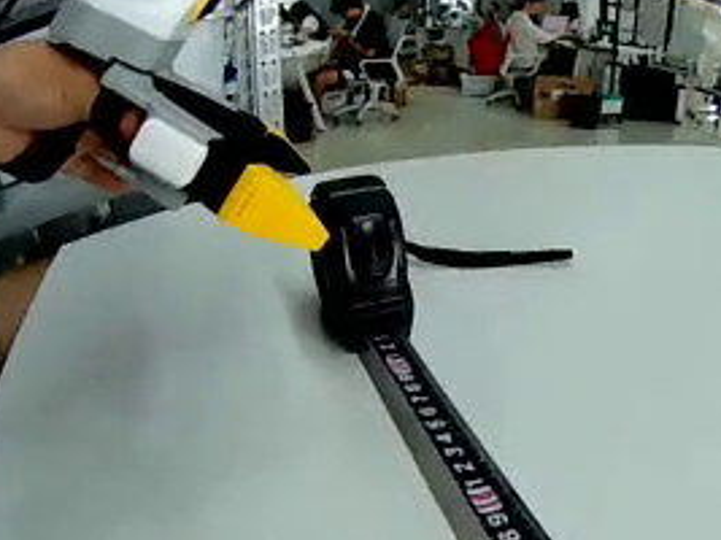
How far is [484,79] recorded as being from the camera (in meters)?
5.06

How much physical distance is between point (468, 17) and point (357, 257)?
6.20 metres

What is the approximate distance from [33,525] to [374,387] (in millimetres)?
189

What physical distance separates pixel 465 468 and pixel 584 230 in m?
0.31

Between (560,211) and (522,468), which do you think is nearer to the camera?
(522,468)

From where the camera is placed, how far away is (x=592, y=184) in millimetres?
576

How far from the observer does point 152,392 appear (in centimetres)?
30.8

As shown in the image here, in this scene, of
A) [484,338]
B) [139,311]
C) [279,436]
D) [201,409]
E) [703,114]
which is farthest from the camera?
[703,114]

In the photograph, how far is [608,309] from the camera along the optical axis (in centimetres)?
33.8

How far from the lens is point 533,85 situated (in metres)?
4.53

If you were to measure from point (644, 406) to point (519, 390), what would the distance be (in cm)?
6.4

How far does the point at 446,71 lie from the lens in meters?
5.66

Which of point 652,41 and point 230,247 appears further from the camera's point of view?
point 652,41

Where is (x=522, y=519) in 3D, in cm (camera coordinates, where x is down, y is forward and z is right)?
(9.0, 18.5, 5.7)

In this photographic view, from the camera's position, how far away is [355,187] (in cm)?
32.1

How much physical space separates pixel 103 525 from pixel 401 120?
15.020ft

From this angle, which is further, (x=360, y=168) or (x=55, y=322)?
(x=360, y=168)

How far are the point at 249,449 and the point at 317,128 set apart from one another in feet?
13.66

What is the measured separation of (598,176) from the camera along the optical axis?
60.4 centimetres

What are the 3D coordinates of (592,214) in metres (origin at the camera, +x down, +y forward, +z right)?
(-0.057, 0.495, 0.208)

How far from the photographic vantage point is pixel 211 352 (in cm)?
33.7

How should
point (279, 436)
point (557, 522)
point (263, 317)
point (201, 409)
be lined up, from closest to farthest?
1. point (557, 522)
2. point (279, 436)
3. point (201, 409)
4. point (263, 317)

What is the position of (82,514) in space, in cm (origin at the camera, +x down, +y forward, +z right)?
(10.1, 22.9, -13.7)
